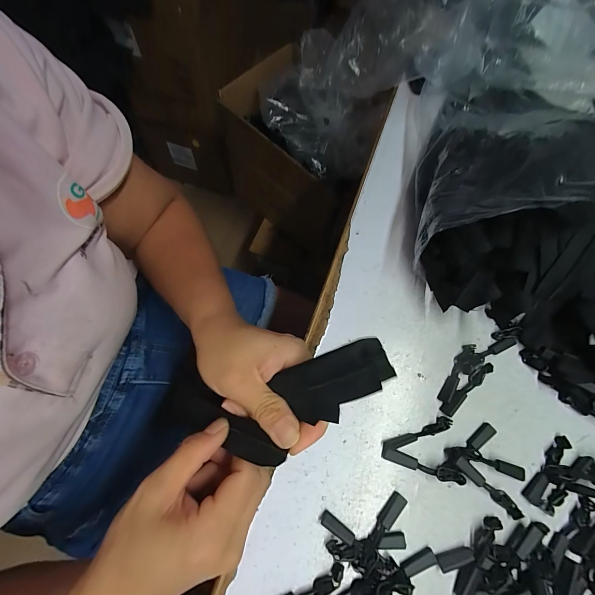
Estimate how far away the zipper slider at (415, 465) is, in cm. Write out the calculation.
Edge pixels: (382, 451), (465, 483)
Real size ~ 6.6 cm
Size in the image = sqrt((465 - 382)**2 + (483 - 451)**2) = 89 px
Focal length ~ 300 px
Depth = focal length * real size / size in the image = 300 * 6.6 / 89 = 22.2 cm
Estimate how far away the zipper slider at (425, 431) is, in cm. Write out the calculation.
Edge pixels: (383, 447), (451, 419)
Real size ~ 5.6 cm
Size in the image = sqrt((451 - 383)**2 + (447 - 419)**2) = 74 px
Depth = focal length * real size / size in the image = 300 * 5.6 / 74 = 22.7 cm
